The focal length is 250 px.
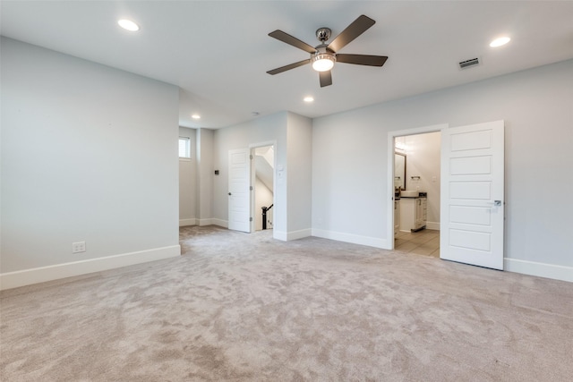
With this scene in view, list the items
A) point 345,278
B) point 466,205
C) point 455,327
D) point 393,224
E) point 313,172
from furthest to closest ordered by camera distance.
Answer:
point 313,172 → point 393,224 → point 466,205 → point 345,278 → point 455,327

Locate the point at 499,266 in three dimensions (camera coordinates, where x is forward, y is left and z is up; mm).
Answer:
(3492, -2957, -1046)

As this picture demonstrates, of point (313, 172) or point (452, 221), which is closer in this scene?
point (452, 221)

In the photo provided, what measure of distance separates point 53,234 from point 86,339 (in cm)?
184

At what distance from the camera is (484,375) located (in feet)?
5.16

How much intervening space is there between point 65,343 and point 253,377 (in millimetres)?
1452

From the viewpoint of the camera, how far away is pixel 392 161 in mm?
4629

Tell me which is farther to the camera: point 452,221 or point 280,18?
point 452,221

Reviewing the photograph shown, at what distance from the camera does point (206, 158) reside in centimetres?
717

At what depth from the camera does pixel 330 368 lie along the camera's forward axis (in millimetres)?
1627

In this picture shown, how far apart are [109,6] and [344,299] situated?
355 cm

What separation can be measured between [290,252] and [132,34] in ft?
12.0

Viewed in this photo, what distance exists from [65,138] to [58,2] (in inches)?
60.7

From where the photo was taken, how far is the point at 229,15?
7.71 ft

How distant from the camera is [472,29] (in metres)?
2.52

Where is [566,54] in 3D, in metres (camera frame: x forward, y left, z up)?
(2.98, -3.32, 1.63)

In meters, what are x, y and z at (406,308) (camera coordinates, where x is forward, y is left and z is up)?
(2.42, -1.16, -1.13)

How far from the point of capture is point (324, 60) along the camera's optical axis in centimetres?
250

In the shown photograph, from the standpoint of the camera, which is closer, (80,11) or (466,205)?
(80,11)

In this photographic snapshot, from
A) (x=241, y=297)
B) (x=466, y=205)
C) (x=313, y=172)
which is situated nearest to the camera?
(x=241, y=297)

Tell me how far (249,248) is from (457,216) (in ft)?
11.4

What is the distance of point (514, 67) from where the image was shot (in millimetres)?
3311

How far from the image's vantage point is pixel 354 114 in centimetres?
512
